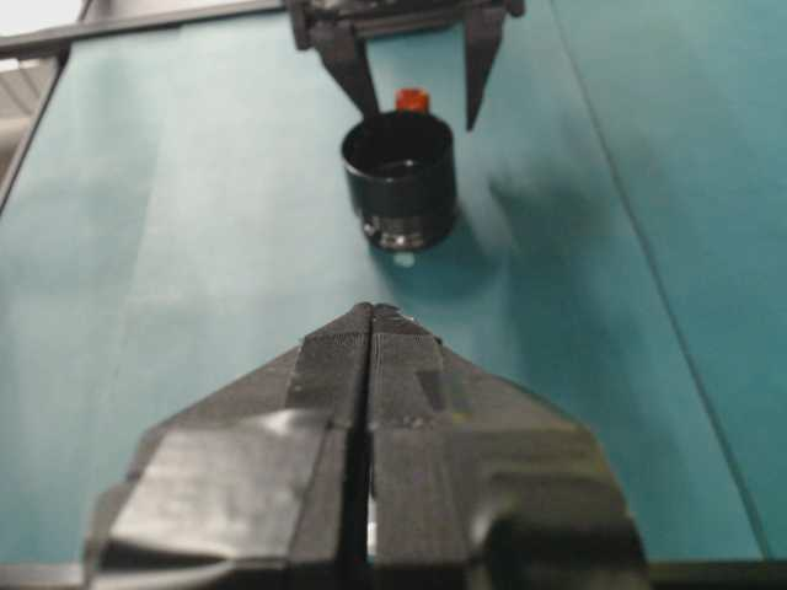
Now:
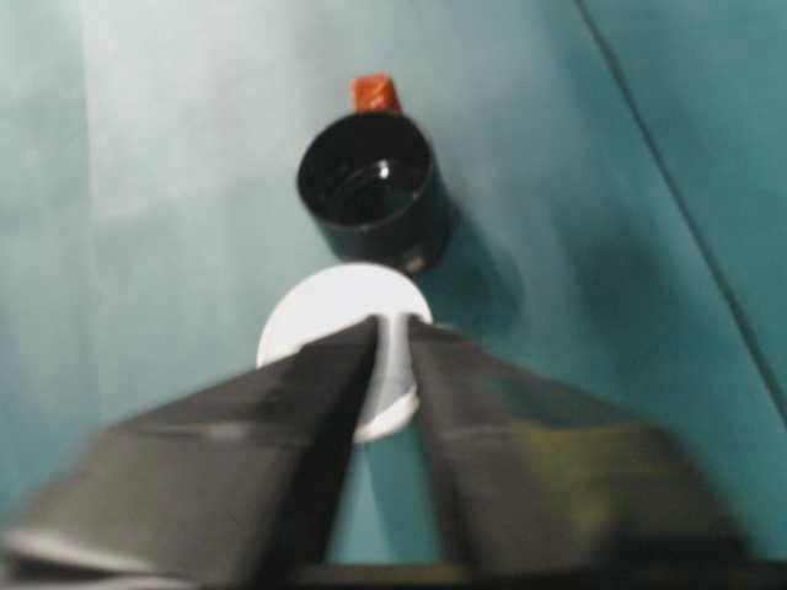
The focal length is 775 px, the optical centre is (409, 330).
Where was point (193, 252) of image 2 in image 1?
[219, 347]
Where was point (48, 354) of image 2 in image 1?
[52, 419]
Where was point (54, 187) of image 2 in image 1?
[99, 265]
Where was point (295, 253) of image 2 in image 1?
hidden
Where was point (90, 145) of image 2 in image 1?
[142, 234]
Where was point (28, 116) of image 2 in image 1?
[91, 199]
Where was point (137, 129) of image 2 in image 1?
[190, 227]
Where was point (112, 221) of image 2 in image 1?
[147, 305]
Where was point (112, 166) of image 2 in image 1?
[159, 256]
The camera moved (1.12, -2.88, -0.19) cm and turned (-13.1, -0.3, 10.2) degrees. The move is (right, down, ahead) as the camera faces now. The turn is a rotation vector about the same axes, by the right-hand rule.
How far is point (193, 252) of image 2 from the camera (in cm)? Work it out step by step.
In image 1: (219, 347)
Lens distortion: small
Without the rotation = (219, 347) rotated by (13.1, 0.3, -10.2) degrees = (210, 203)
Parallax in y = 203 − 252 = -49 px
Pixels from centre = 203 − 330 = -127 px
Depth = (focal length × move down − pixels from centre × move ahead) ÷ parallax = (775 × (-2.88) − (-127) × (-0.19)) ÷ (-49) = (-2232 − 24.13) ÷ (-49) = -2256.13 ÷ (-49) = 46.0 cm
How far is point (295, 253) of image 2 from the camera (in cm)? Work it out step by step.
In image 1: hidden, so can't triangulate
Depth ≈ 44.8 cm
